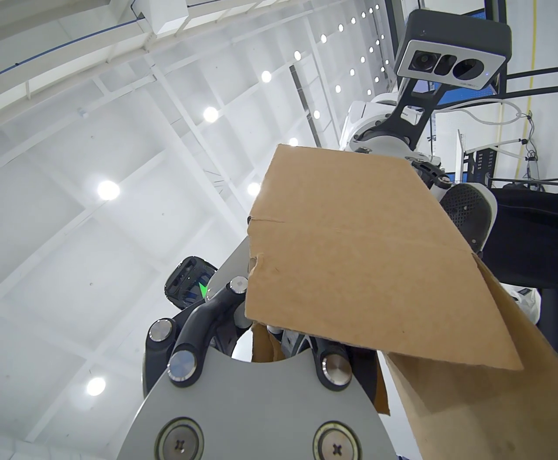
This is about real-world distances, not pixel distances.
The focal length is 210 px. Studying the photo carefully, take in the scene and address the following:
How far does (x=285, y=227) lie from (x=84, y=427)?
6.07 metres

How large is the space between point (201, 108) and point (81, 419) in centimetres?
602.9

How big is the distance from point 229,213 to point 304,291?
13.689ft

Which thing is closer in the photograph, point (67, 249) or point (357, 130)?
point (357, 130)

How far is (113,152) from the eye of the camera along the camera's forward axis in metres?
3.14

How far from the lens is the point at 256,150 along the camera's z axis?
4540 millimetres

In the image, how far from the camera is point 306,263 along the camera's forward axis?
7.1 centimetres

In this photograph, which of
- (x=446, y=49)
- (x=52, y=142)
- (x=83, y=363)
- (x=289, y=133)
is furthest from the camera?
(x=289, y=133)

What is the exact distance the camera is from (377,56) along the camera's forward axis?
637.1 centimetres

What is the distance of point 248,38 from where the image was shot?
3.96m

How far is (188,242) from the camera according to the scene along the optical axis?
3956 mm

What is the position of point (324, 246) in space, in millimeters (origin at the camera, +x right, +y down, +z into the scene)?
(21, 8, 76)

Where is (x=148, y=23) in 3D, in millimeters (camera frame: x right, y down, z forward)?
(-1584, -2744, 2654)

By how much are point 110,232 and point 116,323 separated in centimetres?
161.2

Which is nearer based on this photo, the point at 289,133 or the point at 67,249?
the point at 67,249

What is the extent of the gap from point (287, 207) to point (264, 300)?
1.62 inches

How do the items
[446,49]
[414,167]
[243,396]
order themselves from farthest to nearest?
1. [414,167]
2. [446,49]
3. [243,396]

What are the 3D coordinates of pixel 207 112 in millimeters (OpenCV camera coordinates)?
(-1073, -2036, 3769)

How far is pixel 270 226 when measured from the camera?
0.269 feet

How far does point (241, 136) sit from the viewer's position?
167.71 inches

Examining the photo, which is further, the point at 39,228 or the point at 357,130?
the point at 39,228

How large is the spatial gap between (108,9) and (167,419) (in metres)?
4.26

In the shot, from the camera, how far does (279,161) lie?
114 mm
